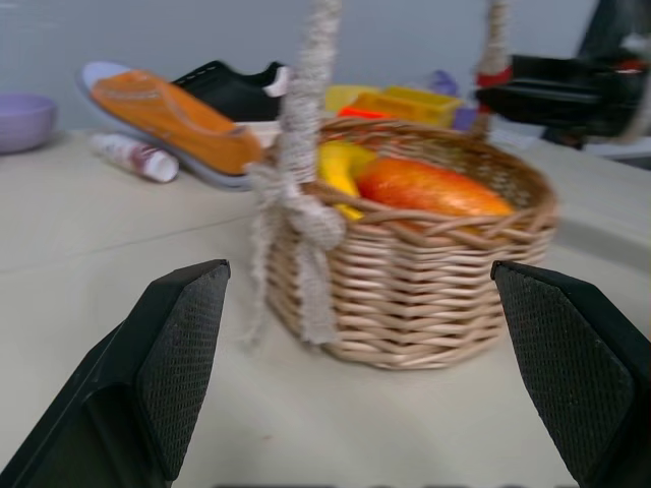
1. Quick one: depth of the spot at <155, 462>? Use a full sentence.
Relative to the camera, the spot at <155, 462> sits at a depth of 6.6cm.
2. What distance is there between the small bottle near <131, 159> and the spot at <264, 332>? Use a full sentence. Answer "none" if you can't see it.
In the real scene, the small bottle near <131, 159> and the spot at <264, 332> are separated by 31.1cm, point to point.
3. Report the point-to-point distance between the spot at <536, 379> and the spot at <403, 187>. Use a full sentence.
The real-world distance between the spot at <536, 379> and the spot at <403, 187> is approximately 17.6cm.
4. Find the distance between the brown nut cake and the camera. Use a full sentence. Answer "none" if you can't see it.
none
